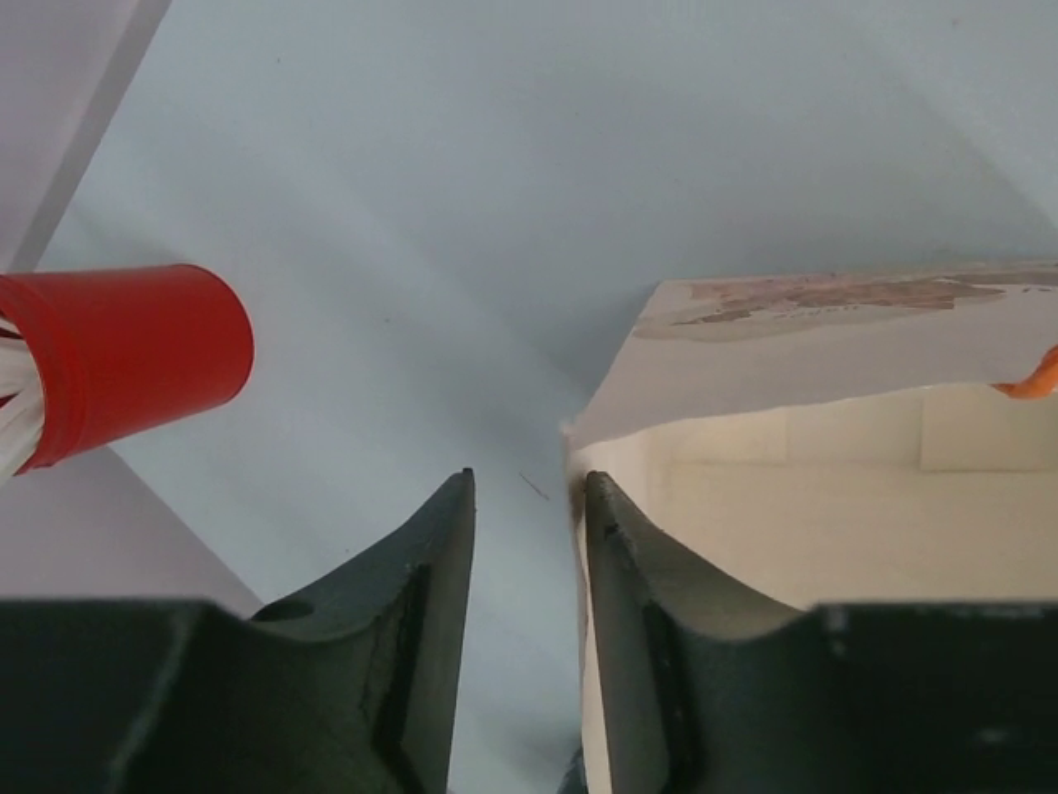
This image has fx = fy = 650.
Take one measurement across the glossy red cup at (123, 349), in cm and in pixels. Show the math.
True span ≈ 10.1 cm
Opposite edges: (119, 269), (128, 436)
Span in pixels = √((128 - 119)² + (436 - 269)²) = 167 px
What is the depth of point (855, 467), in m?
0.358
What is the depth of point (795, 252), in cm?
35.0
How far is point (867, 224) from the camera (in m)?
0.338
